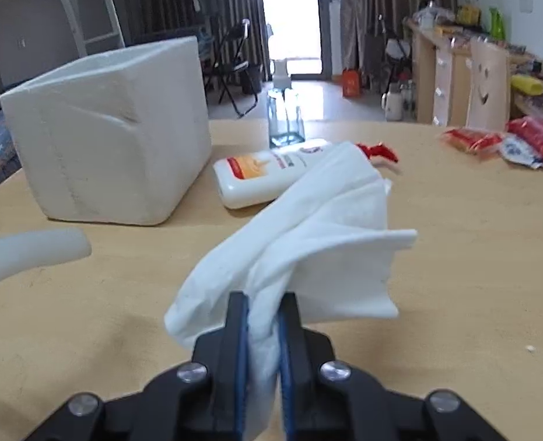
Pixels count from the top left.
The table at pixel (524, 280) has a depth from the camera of 0.24 m.
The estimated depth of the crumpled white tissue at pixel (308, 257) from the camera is 0.12 m.
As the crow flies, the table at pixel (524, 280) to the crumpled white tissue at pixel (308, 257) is 0.23 m.
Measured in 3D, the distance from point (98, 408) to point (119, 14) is 4.14 m.
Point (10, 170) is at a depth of 1.25 m.
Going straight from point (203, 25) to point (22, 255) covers 3.74 m.
